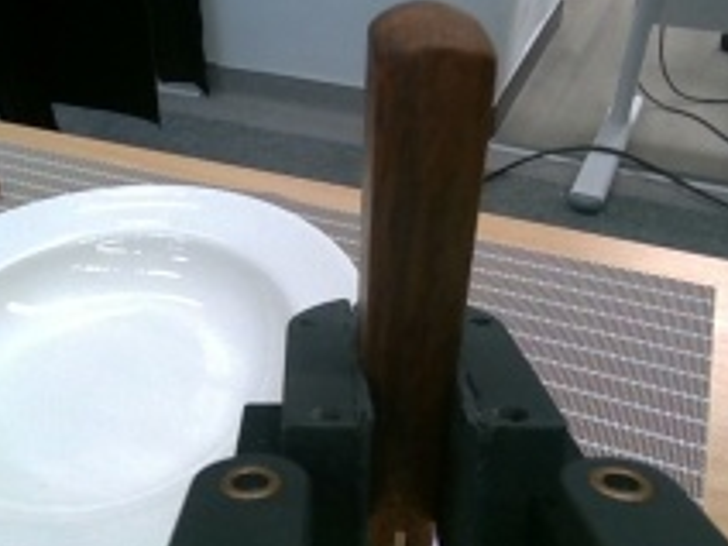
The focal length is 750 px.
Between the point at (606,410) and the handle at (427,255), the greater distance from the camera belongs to the point at (606,410).
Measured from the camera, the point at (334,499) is 0.076 metres away.
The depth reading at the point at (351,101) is 1.938 metres.
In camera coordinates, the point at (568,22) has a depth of 2.427 metres.
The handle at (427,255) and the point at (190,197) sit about 0.289 metres from each other.
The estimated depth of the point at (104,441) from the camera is 0.269 metres.
